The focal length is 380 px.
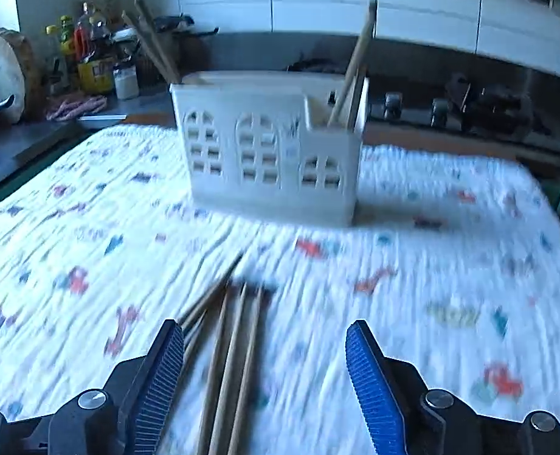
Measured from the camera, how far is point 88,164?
0.544 meters

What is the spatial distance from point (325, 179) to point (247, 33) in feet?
3.103

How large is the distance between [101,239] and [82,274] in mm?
54

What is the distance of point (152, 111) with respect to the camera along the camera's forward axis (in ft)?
2.566

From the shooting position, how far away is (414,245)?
1.186 ft

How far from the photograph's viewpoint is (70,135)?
80.9 cm

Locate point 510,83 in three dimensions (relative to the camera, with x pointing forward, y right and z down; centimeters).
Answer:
(95.2, 72.7, -45.3)

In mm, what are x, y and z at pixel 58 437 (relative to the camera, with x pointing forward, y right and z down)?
(58, -45, 43)

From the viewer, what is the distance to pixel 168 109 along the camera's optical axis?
798mm

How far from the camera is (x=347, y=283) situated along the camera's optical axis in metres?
0.316

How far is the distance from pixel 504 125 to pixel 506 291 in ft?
2.107

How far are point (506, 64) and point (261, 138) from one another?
1.017m

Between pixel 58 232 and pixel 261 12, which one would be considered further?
pixel 261 12

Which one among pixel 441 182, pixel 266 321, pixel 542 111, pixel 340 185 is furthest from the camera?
pixel 542 111

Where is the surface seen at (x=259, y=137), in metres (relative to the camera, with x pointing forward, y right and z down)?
(0.349, -0.019, -0.085)

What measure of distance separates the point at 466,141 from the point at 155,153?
54.0 centimetres

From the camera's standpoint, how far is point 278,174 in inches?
14.45

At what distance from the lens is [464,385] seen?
0.227 m

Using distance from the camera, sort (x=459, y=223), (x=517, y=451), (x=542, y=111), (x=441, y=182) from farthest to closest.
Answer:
1. (x=542, y=111)
2. (x=441, y=182)
3. (x=459, y=223)
4. (x=517, y=451)

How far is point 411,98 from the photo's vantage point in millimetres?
858

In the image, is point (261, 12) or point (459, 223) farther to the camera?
point (261, 12)

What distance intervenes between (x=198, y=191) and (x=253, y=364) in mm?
226

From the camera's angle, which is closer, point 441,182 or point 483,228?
point 483,228
